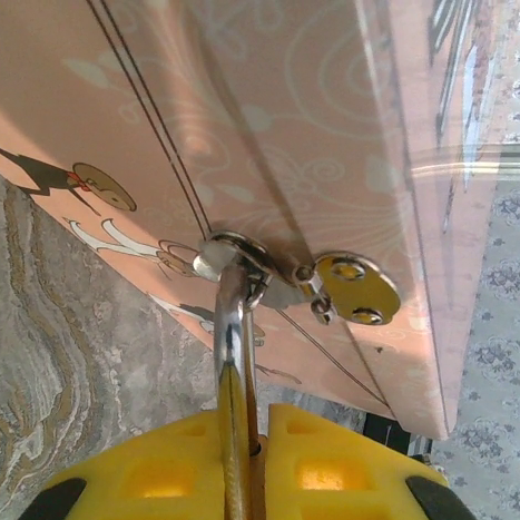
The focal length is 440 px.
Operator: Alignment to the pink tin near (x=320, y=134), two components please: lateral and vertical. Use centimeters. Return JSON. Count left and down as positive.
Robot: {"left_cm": -0.8, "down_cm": -6.4}
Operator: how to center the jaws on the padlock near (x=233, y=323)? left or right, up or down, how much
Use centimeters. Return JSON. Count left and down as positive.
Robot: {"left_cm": 0.2, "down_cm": -3.5}
